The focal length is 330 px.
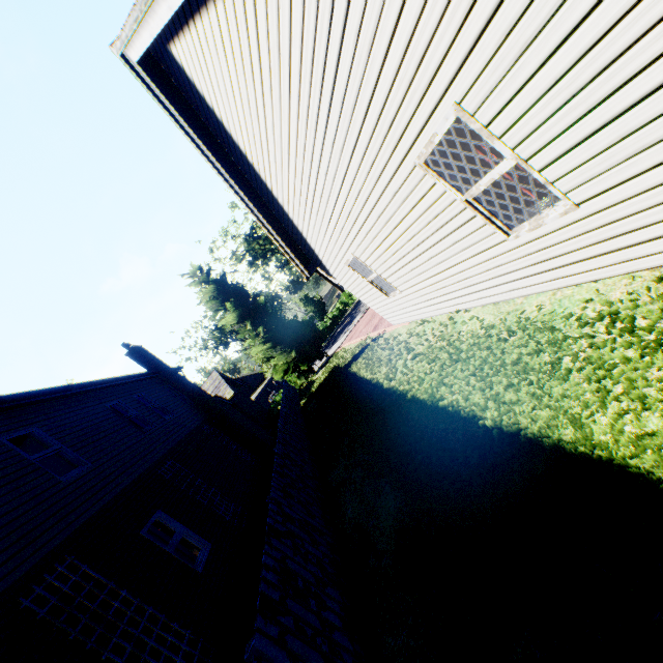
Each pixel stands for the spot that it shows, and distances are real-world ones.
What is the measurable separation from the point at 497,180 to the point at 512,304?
2048mm

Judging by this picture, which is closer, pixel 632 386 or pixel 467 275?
pixel 632 386

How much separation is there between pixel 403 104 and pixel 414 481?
4.30 m

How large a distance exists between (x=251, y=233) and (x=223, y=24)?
41.4 m

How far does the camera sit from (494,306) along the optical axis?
5.74 meters

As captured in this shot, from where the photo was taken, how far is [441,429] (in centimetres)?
430

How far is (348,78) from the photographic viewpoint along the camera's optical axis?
12.0ft

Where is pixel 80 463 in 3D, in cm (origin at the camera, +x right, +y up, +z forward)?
(-597, -314, 788)

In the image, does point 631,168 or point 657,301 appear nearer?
point 631,168

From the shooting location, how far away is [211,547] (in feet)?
26.9

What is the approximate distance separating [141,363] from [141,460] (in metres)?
8.49

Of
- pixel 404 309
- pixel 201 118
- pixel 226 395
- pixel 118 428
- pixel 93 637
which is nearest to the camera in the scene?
pixel 93 637

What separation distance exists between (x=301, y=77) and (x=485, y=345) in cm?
438

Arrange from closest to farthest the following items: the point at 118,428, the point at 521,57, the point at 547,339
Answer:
1. the point at 521,57
2. the point at 547,339
3. the point at 118,428

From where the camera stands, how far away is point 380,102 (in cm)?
366

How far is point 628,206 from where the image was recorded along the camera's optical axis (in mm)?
2934

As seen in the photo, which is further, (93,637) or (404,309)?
(404,309)

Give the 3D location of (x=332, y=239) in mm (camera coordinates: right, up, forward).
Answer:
(13, 2251, 8141)

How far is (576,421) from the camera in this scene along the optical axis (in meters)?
2.84

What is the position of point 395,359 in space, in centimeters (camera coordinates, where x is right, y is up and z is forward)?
(159, -71, 828)

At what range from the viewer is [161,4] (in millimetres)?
3934

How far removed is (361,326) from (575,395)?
1644cm

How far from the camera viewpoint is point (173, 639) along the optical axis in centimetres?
553
